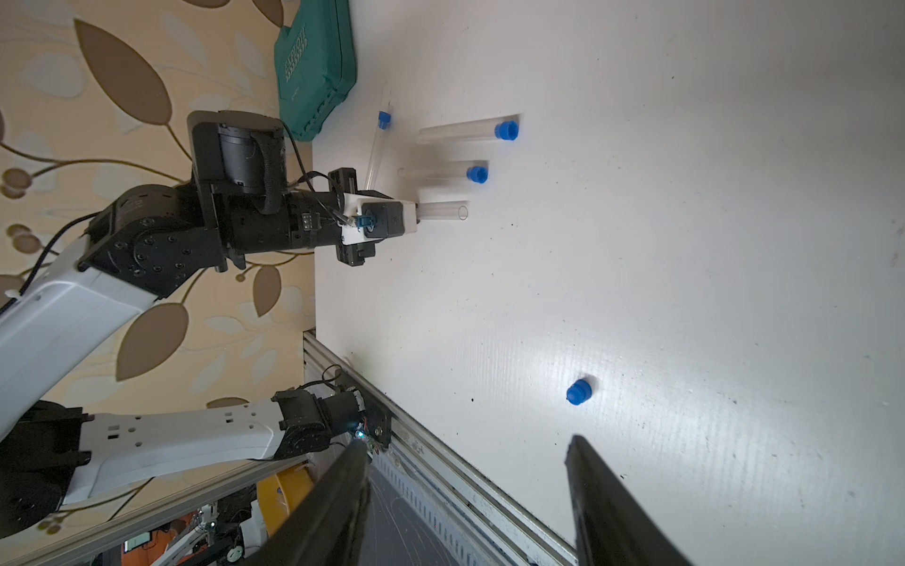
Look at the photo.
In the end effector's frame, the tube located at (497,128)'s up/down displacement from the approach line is 71 mm up.
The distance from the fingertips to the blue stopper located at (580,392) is 200 mm.
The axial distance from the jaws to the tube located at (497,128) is 265 mm.
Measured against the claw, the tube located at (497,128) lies right.
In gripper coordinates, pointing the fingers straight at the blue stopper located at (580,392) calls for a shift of 98 mm right and 110 mm down.
